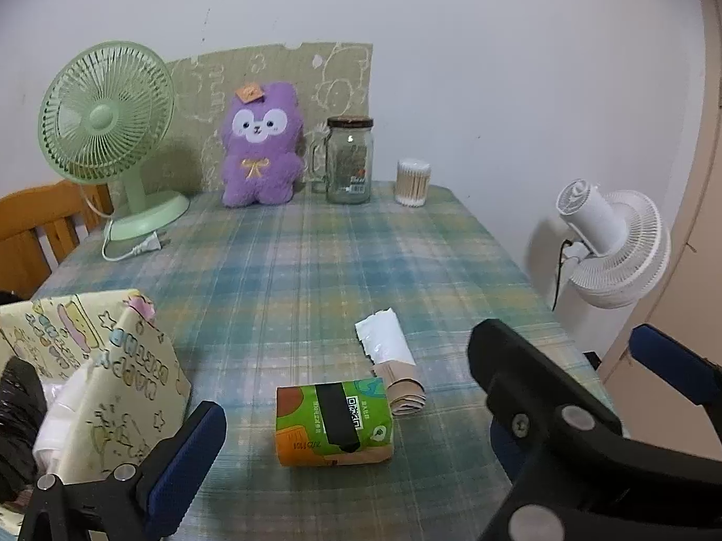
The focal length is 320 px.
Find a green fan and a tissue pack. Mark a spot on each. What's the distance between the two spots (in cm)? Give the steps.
Green fan: pixel (111, 124), depth ~ 28.2 cm
Tissue pack: pixel (333, 423), depth ~ 18.8 cm
Difference in the image plane ~ 44.7 cm
Depth difference = 28.2 - 18.8 = 9.4 cm
Total distance = sqrt(difference in the image plane**2 + depth difference**2) = sqrt(44.7**2 + 9.4**2) = 45.7 cm
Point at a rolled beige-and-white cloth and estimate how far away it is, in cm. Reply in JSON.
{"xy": [394, 360], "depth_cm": 24.1}
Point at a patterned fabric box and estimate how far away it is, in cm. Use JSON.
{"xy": [132, 365], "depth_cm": 14.2}
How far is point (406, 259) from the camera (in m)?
0.380
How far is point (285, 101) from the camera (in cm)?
44.6
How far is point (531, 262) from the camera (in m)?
0.770
